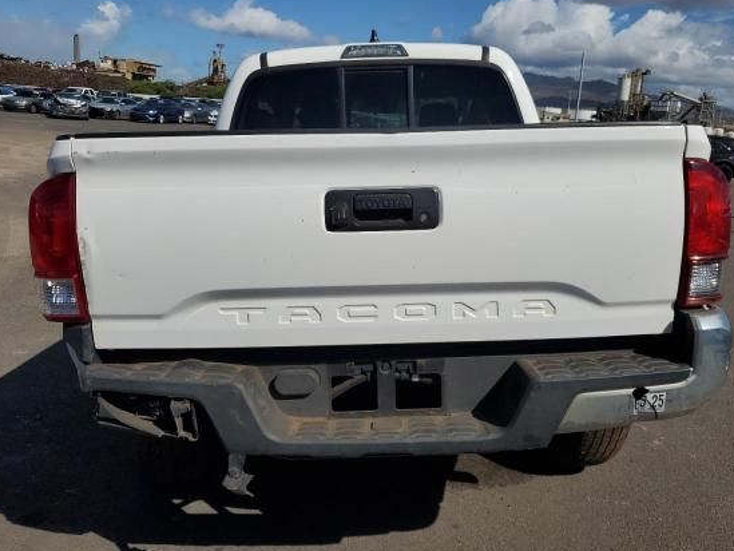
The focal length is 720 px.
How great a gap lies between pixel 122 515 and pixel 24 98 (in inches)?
1965

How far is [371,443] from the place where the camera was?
8.52ft

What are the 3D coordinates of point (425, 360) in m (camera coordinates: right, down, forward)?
(0.23, 0.33, 2.77)

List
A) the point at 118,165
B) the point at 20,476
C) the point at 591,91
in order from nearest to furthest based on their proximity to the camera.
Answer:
the point at 118,165 < the point at 20,476 < the point at 591,91

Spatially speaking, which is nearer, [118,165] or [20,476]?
[118,165]

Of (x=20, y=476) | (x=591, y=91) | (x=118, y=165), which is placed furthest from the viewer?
(x=591, y=91)

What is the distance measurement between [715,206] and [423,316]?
1138mm

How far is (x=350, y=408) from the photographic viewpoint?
2903 mm

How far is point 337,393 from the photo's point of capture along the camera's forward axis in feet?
9.29

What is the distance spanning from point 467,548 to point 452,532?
140 millimetres

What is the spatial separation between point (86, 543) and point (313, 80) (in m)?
2.80

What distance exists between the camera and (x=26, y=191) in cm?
1442

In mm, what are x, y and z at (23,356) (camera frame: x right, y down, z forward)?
(-2652, 625, 5674)

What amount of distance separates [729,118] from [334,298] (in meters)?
76.1

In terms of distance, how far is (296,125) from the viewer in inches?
174

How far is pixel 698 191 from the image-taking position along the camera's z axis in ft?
8.47

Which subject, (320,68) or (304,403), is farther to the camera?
(320,68)

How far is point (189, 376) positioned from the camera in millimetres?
2618

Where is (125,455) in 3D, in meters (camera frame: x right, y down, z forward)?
(-1.36, 1.01, 4.10)

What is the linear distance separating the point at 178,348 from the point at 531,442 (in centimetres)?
135

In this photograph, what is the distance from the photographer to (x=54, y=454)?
13.5 ft

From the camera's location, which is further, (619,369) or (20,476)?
(20,476)

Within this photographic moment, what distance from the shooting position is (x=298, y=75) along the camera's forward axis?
4455 millimetres
